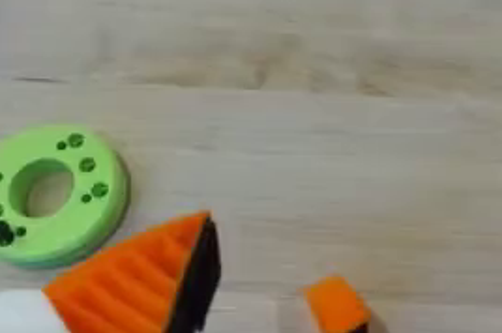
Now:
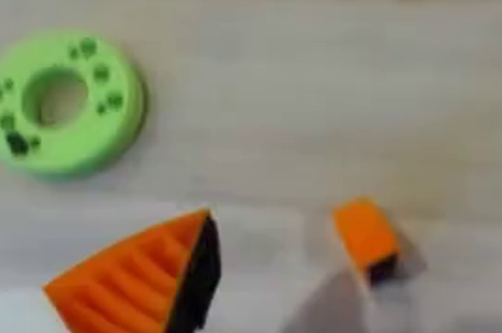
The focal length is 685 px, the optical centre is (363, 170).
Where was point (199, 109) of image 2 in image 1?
[179, 197]
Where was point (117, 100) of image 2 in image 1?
[101, 188]
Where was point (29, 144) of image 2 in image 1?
[14, 234]
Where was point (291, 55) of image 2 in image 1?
[266, 145]
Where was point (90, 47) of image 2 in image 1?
[78, 140]
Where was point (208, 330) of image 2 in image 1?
out of view
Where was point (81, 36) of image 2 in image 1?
[69, 130]
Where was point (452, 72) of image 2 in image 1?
[416, 159]
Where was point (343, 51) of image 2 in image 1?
[315, 141]
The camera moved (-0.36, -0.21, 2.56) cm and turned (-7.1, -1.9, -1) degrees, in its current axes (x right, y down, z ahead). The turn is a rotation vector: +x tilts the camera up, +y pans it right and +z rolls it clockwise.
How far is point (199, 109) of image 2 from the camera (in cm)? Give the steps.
Same point in image 1: (179, 197)
Lens distortion: small
Corrected for the turn = (179, 197) rotated by (7.1, 1.9, 1) degrees = (203, 109)
Parallax in x = 203 − 199 = 4 px, too small to triangulate
Depth ≈ 40.3 cm
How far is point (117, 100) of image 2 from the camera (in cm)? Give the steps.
Same point in image 1: (101, 188)
Lens distortion: small
Corrected for the turn = (101, 188) rotated by (7.1, 1.9, 1) degrees = (126, 99)
Parallax in x = 126 − 117 = 9 px, too small to triangulate
Depth ≈ 39.0 cm
